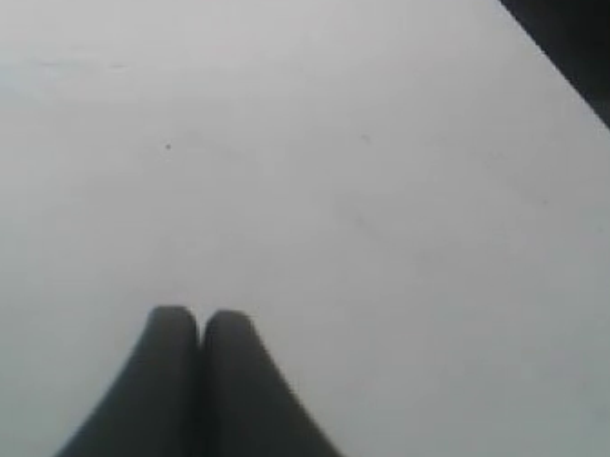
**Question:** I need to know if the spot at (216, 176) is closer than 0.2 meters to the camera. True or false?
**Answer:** False.

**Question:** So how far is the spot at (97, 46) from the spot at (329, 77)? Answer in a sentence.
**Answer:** The distance is about 0.129 meters.

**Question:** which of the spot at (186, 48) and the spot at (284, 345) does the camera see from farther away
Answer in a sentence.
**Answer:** I think the spot at (186, 48).

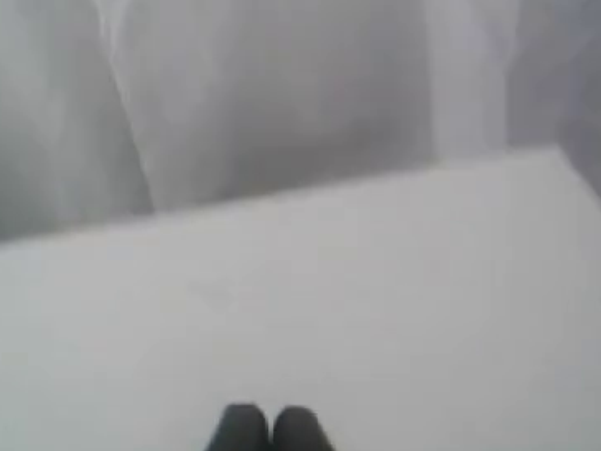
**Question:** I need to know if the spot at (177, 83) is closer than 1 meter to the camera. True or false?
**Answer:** True.

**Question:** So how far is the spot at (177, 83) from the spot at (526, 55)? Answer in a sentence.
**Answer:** The distance is about 0.255 meters.

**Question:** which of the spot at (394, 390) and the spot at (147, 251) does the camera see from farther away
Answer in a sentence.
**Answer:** I think the spot at (147, 251).

